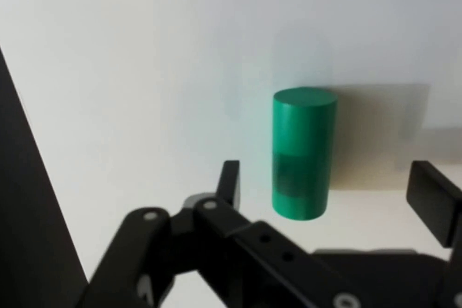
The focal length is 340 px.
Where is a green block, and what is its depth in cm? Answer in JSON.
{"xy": [302, 155], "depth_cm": 15.1}
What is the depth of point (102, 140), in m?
0.190
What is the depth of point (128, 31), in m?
0.161
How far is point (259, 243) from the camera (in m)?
0.091
